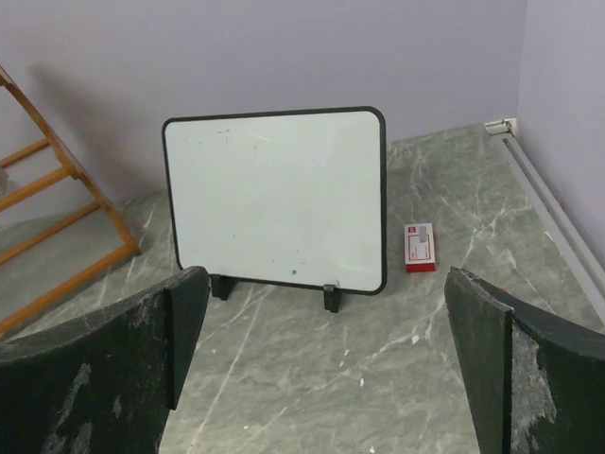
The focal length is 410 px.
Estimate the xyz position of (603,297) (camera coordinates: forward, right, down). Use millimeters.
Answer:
(423, 335, 79)

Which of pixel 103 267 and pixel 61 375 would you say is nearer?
pixel 61 375

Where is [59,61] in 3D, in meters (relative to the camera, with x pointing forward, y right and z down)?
(0.639, -0.359, -0.245)

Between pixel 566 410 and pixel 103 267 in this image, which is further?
pixel 103 267

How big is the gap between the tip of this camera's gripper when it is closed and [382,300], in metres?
0.364

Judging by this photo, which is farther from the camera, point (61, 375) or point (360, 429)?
point (360, 429)

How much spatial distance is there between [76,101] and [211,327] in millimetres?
434

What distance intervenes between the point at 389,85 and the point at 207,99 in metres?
0.295

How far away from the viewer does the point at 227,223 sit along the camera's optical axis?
537 mm

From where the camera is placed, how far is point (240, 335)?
517 millimetres

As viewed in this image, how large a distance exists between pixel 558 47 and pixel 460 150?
0.660ft

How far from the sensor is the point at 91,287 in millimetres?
654

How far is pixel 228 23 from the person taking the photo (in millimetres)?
594

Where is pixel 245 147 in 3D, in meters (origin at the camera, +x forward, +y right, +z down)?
(0.500, -0.067, -0.096)

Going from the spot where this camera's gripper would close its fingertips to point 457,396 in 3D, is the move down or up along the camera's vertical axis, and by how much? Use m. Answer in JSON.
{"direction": "down", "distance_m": 0.150}

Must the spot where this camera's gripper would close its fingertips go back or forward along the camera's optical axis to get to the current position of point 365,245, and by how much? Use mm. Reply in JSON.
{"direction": "forward", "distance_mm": 312}

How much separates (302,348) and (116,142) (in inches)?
19.62

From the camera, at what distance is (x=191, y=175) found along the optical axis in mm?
544

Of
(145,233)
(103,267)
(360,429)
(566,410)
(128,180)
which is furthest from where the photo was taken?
(128,180)

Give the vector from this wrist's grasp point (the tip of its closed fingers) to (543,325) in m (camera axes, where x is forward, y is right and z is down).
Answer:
(-0.067, 0.042, 0.003)

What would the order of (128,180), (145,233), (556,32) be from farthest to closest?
(128,180) → (145,233) → (556,32)

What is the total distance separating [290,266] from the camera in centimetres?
51.0

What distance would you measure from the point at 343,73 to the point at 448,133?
0.691 ft

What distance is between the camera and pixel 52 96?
0.679 m

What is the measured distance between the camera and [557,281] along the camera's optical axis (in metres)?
0.445

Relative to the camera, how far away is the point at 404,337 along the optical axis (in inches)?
17.81

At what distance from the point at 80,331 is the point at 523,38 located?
698 millimetres
